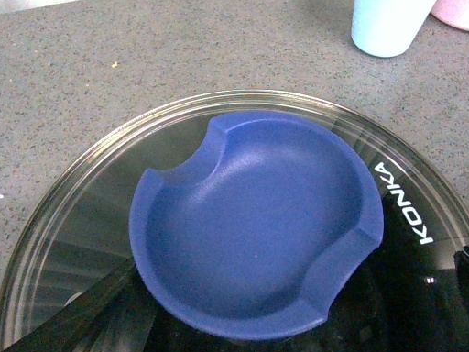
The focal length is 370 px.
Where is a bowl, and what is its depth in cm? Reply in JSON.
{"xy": [249, 234], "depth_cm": 9.1}
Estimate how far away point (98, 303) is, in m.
0.074
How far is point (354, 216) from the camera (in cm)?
8.6
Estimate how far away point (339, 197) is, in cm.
9.2
